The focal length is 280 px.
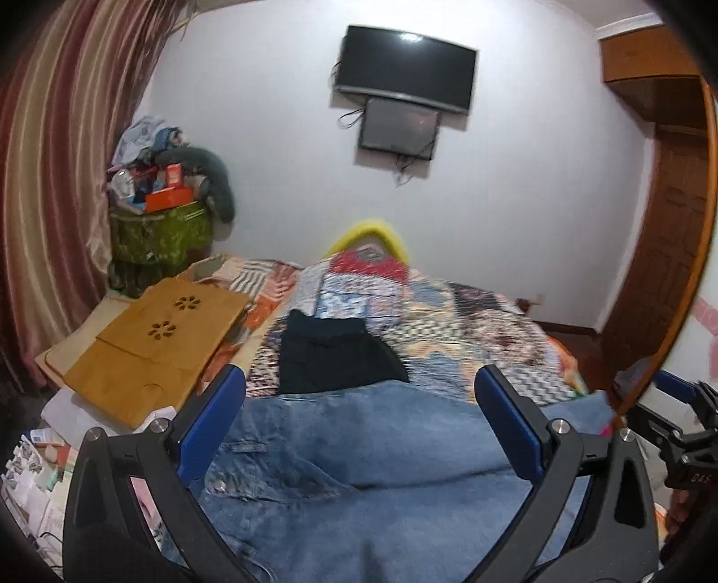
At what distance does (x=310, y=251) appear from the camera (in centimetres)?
160.9

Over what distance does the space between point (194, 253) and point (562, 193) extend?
92.24 inches

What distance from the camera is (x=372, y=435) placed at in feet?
0.98

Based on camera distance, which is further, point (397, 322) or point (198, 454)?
point (397, 322)

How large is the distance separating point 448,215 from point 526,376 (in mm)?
1160

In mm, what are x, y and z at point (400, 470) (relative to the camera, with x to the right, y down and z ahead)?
(44, 200, 255)

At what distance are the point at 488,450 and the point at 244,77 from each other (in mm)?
1872

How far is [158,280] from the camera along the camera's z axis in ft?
4.22

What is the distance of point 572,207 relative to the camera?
4.593 feet

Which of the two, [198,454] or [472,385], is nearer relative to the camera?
[198,454]

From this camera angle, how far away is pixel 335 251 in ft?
5.17

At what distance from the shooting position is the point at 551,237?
4.938ft

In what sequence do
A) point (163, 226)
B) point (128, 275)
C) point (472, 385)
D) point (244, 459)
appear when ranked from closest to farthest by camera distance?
point (244, 459) → point (472, 385) → point (163, 226) → point (128, 275)

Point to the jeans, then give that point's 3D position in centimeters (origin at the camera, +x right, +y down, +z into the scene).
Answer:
(359, 471), at (0.0, 20.0, 25.5)

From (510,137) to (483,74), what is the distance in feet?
1.37

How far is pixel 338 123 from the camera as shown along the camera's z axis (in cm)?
128.5

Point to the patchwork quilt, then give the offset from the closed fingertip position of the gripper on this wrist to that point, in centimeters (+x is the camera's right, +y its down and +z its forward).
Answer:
[449, 314], offset (23.9, 3.2, 57.8)

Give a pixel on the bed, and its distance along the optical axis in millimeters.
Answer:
(471, 332), 629 millimeters

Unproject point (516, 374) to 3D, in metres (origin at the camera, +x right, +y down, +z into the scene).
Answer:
(0.352, 0.190, 0.527)

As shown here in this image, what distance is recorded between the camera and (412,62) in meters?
1.05
